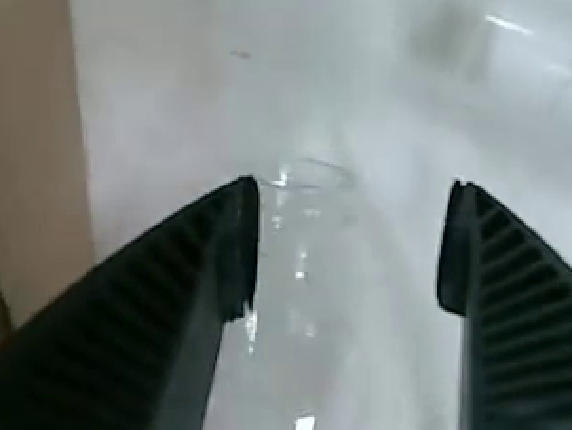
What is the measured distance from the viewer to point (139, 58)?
152 millimetres

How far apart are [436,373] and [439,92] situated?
54 millimetres

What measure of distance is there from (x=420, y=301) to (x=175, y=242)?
0.186 ft

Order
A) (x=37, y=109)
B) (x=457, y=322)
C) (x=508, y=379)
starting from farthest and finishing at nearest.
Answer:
(x=457, y=322)
(x=37, y=109)
(x=508, y=379)

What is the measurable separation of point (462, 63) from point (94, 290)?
75 millimetres

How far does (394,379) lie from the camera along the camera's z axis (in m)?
0.166

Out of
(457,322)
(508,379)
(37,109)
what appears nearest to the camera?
(508,379)

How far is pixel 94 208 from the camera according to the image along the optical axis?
16.1 centimetres

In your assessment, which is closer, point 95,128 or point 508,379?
point 508,379

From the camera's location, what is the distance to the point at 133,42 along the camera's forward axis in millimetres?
151

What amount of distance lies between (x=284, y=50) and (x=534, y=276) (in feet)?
0.201

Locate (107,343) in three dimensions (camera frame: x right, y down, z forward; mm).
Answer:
(-21, 15, 103)

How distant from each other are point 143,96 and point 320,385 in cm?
6.4

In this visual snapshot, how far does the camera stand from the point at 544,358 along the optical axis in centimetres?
10.0

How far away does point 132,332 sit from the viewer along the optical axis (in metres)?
0.106

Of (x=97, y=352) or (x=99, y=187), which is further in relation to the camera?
(x=99, y=187)

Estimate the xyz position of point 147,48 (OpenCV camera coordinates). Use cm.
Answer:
(-2.5, -3.0, 15.1)

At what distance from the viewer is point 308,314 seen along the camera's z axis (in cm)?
16.3

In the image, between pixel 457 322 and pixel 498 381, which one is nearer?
pixel 498 381

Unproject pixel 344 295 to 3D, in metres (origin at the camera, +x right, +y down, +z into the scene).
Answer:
(0.011, 0.015, 0.162)

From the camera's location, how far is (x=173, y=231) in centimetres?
12.5

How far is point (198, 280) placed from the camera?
0.117m
